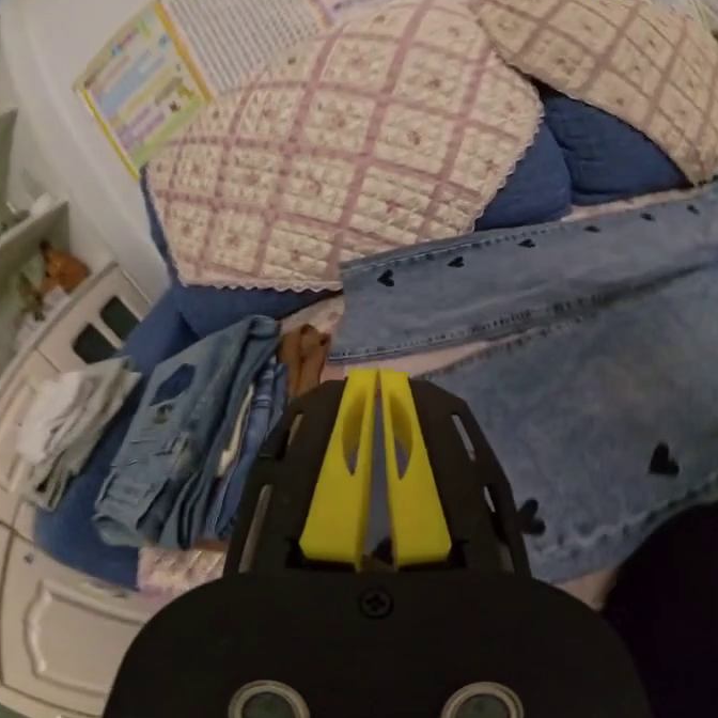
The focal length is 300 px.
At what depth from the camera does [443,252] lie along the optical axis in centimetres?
65.4

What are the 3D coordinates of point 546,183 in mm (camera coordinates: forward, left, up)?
(566, -441, 430)

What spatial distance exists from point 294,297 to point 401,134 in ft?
1.516

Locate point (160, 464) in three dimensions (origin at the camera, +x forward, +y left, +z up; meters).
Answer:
(0.354, 0.279, -0.142)

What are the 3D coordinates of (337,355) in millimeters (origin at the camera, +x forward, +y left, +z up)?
(591, 43, 8)

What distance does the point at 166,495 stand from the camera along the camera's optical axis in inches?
12.68

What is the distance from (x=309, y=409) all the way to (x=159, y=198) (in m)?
0.981

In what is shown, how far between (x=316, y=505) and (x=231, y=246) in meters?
0.787

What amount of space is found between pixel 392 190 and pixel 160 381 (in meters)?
0.668

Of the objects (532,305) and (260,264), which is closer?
(532,305)

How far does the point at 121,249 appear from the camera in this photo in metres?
1.047

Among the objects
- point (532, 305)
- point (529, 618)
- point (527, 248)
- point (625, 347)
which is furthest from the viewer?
point (527, 248)

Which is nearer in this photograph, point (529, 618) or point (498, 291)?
point (529, 618)

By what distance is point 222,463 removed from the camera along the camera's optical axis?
416 mm

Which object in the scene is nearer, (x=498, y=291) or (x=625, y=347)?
(x=625, y=347)

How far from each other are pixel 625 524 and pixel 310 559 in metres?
0.347

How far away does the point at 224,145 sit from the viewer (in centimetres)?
62.7

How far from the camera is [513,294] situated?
0.495 m

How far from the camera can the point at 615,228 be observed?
493mm

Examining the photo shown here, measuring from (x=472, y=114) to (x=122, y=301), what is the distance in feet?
4.587

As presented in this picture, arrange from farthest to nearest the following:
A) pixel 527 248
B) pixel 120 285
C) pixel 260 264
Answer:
pixel 120 285 > pixel 260 264 > pixel 527 248

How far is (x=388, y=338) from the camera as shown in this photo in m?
0.566

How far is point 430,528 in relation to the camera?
2.50 inches
